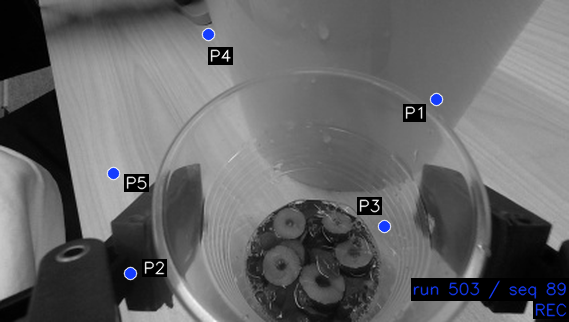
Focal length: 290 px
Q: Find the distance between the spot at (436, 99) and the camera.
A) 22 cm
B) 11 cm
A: B) 11 cm
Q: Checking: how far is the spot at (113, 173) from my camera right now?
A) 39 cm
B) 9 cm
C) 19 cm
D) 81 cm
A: C) 19 cm
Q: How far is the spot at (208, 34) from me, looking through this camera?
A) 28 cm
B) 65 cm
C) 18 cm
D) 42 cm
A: A) 28 cm
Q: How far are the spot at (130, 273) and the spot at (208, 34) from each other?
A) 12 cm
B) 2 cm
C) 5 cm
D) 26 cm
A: D) 26 cm
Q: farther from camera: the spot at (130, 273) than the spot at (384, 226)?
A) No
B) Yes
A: A) No
